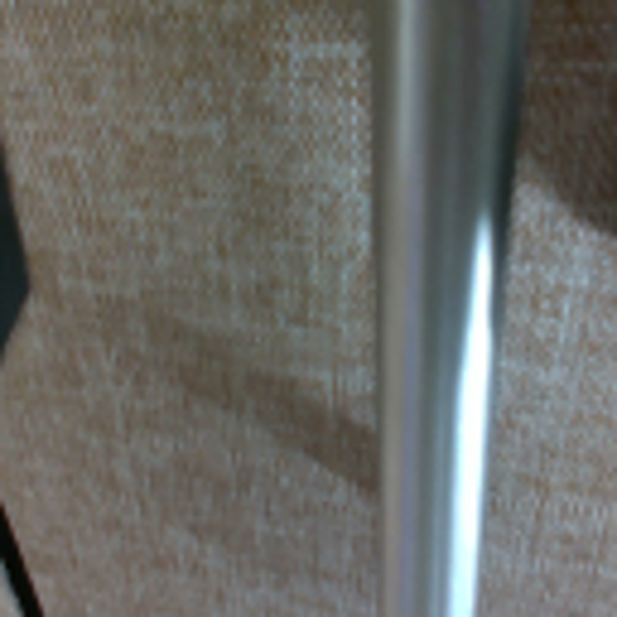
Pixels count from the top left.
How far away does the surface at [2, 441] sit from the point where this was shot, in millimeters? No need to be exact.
The depth is 96 mm.
